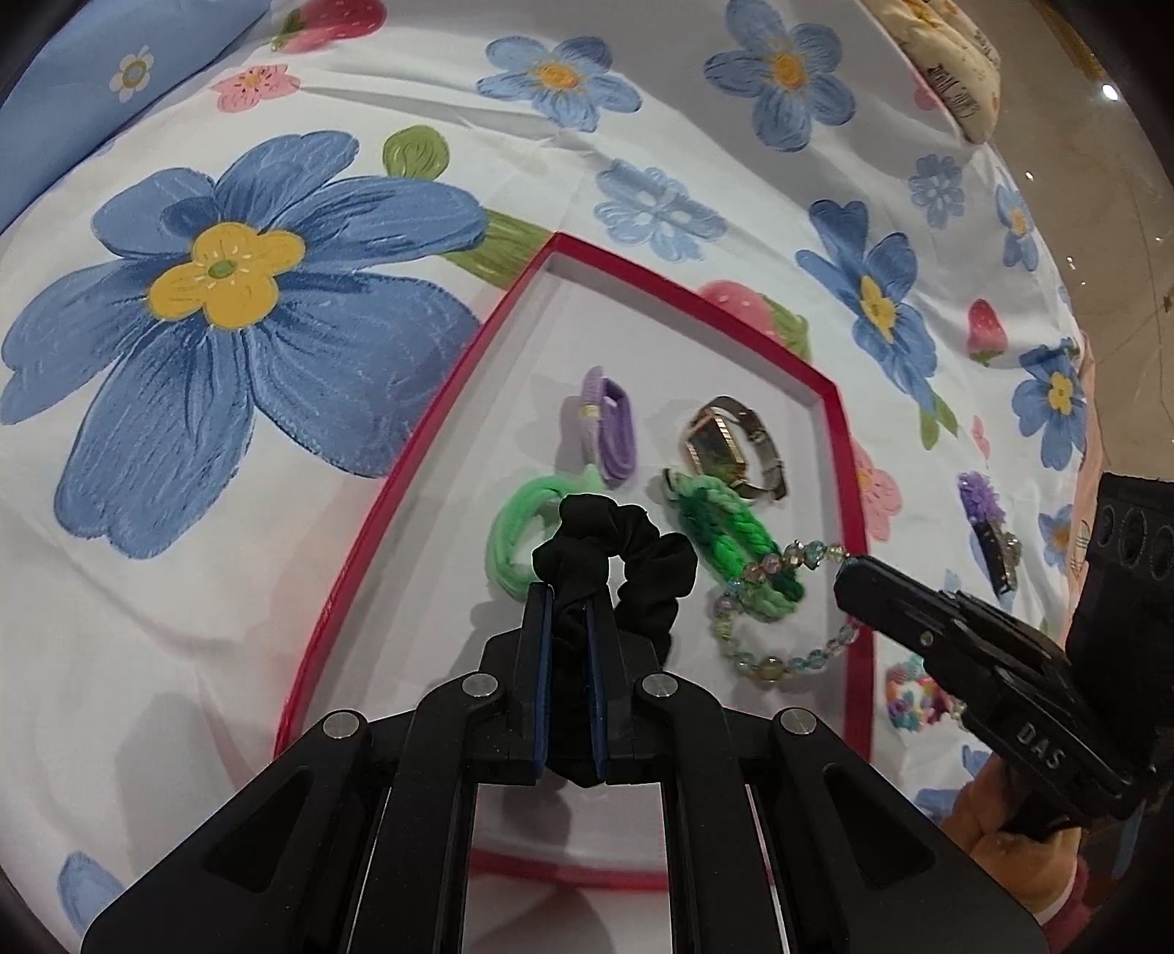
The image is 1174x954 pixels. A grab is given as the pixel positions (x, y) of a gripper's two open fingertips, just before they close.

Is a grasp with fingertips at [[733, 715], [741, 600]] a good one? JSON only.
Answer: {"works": false, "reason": "misses"}

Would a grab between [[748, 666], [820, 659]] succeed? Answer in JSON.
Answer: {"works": true}

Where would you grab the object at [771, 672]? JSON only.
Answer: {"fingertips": [[746, 674], [821, 660]]}

